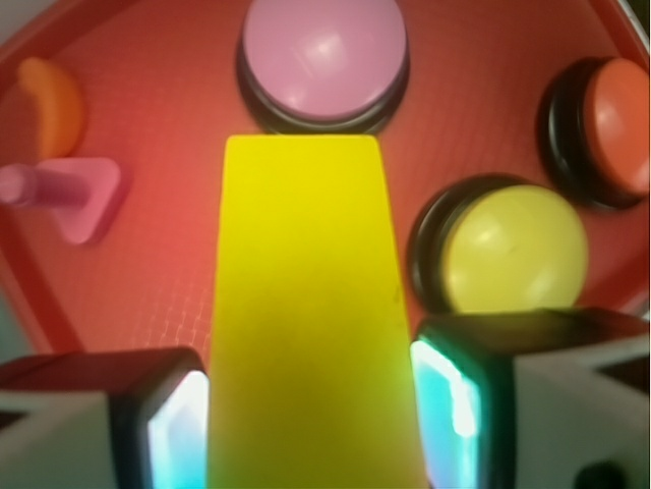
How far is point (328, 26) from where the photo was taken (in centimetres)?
14.3

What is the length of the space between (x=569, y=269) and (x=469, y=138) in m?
0.086

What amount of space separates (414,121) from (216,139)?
0.362ft

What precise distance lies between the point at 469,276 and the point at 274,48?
134mm

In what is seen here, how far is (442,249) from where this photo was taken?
153mm

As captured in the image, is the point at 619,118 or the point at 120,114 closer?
the point at 619,118

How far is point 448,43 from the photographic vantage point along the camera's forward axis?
0.601ft

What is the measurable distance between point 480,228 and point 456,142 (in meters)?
0.061

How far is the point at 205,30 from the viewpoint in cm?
18.0

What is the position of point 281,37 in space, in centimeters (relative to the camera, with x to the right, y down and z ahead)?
(-1.2, -9.2, 14.2)

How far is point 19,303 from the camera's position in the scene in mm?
179

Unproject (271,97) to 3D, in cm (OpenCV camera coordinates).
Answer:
(-1.7, -6.7, 14.6)

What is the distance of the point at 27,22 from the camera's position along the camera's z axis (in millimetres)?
171

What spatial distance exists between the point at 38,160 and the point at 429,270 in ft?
0.726

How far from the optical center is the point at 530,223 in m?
0.152

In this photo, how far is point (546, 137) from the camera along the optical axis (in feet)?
0.571

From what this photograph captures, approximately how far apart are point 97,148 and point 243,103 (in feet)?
0.283

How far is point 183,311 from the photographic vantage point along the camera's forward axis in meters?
0.187

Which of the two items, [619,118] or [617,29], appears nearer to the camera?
[619,118]

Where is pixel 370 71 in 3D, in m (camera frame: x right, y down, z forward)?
(0.027, -0.079, 0.147)
